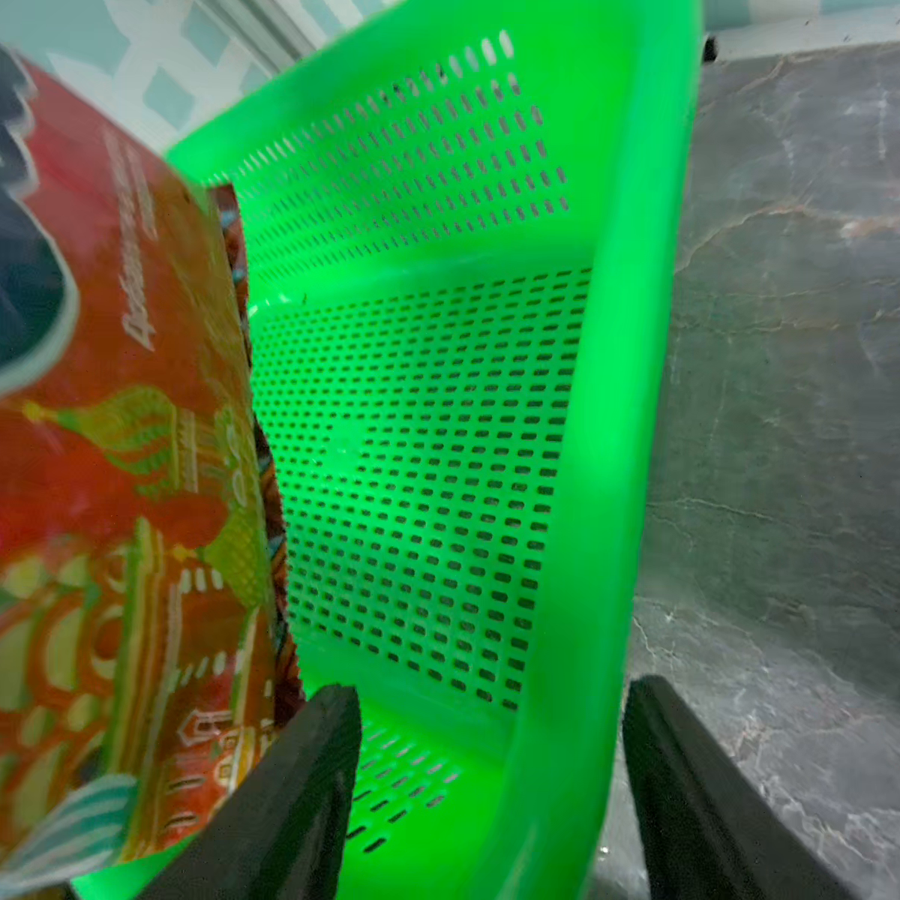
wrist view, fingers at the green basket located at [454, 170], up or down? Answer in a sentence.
Seen from the hand camera, aiming at the green basket calls for a shift up.
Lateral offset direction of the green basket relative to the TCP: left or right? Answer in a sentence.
The green basket lies to the gripper's left.
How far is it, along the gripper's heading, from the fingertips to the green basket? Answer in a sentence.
The approach-axis offset between the TCP and the green basket is 17.9 centimetres.
